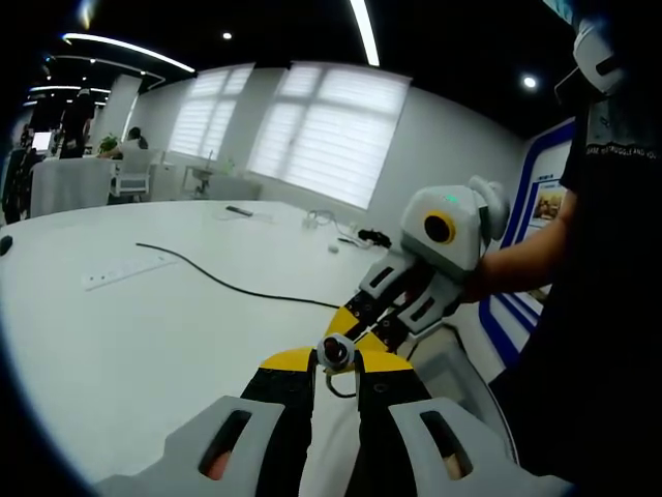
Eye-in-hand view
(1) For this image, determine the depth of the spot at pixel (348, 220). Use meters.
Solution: about 2.405m
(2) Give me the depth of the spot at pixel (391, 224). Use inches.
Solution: about 88.9in
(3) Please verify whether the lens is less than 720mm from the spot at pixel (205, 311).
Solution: yes
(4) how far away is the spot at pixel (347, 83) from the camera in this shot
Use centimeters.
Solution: about 215.2cm
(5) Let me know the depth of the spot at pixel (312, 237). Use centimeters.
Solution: about 123.8cm
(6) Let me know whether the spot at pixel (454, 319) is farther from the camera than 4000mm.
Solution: no
